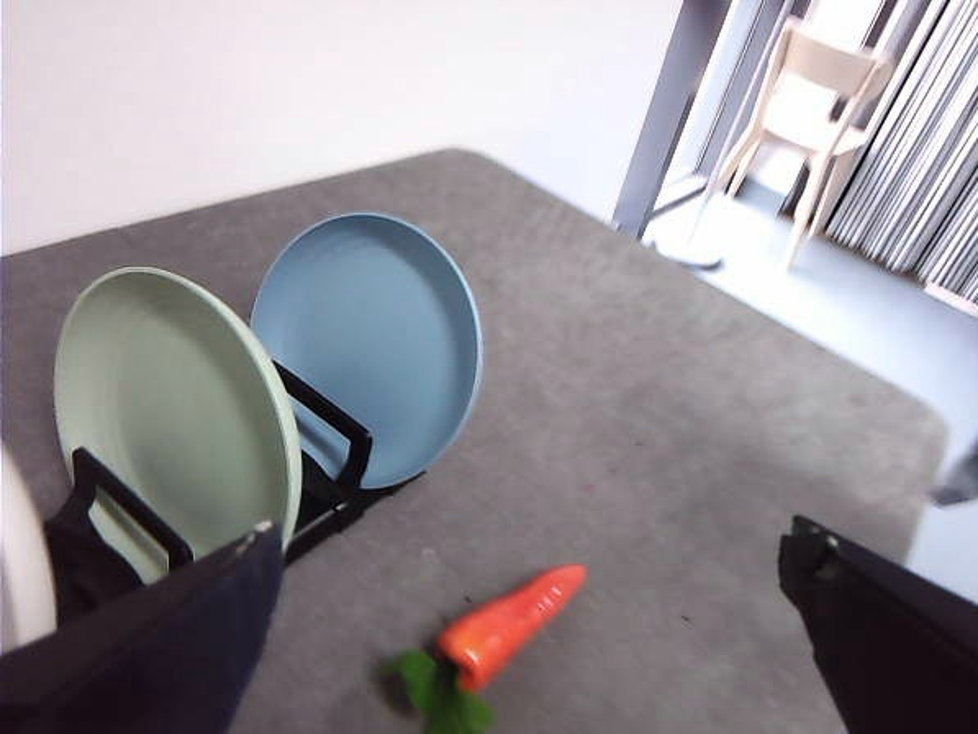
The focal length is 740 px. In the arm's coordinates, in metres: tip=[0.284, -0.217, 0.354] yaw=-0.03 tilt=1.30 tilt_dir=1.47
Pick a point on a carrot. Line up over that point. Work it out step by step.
Carrot: at (510, 623)
Where the gripper would land: below the image
Error right in the image ≈ 0.050 m
Error up in the image ≈ 0.212 m
Image right, in the arm's axes = (cos(yaw), sin(yaw)) = (cos(-0.03), sin(-0.03)) = (1.000, -0.030)
Image up, in the arm's axes = (-sin(yaw), cos(yaw)) = (0.030, 1.000)
Move = error right × image right + error up × image up = 0.050 × (1.000, -0.030) + 0.212 × (0.030, 1.000) = (0.056, 0.210) m
Goal = tip + move = (0.284, -0.217) + (0.056, 0.210) = (0.340, -0.007) m
Distance to move = √(0.056² + 0.210²) = 0.217 m
Lined up already (within 0.02 m)? 0.217 ≥ 0.02, so no
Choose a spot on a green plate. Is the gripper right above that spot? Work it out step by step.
Green plate: at (174, 410)
Where the gripper would land: below the image
Error right in the image ≈ -0.183 m
Error up in the image ≈ 0.284 m
Image right, in the arm's axes = (cos(yaw), sin(yaw)) = (cos(-0.03), sin(-0.03)) = (1.000, -0.030)
Image up, in the arm's axes = (-sin(yaw), cos(yaw)) = (0.030, 1.000)
Move = error right × image right + error up × image up = -0.183 × (1.000, -0.030) + 0.284 × (0.030, 1.000) = (-0.174, 0.289) m
Goal = tip + move = (0.284, -0.217) + (-0.174, 0.289) = (0.110, 0.072) m
Distance to move = √((-0.174)² + 0.289²) = 0.337 m
Lined up (within 0.02 m)? 0.337 ≥ 0.02, so no
